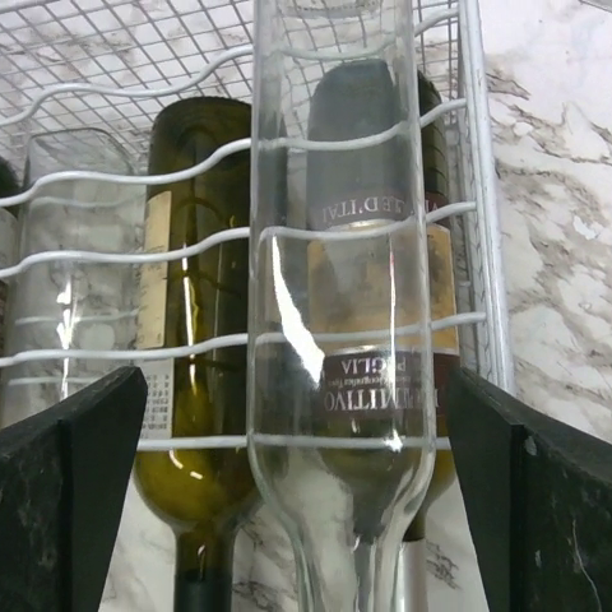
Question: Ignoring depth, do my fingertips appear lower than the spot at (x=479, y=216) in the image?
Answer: Yes.

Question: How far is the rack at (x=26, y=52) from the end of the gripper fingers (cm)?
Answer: Roughly 42.6 cm.

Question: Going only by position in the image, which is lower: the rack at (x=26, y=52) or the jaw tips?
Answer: The jaw tips.

